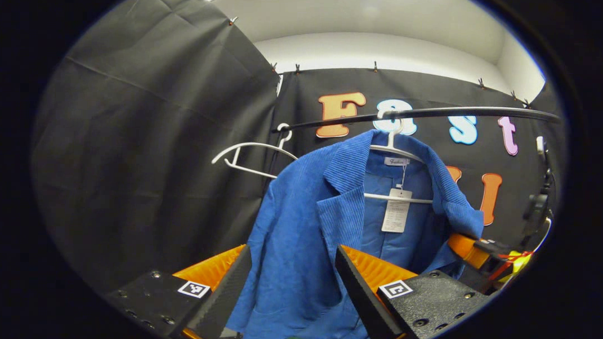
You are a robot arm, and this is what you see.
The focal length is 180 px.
[request] Estimate how far from the lens point (291, 48) is. (Unit: centimetres)
[reply] 179.8 cm
[request] Point (291, 48) is how far from point (266, 120) (centimetres)?
[reply] 158.6 cm
[request] How far from the camera would you say point (238, 214) is (centimetres)?
[reply] 91.7 cm
[request] camera to point (166, 73) distance pls
(Unit: centimetres)
[reply] 41.1 cm
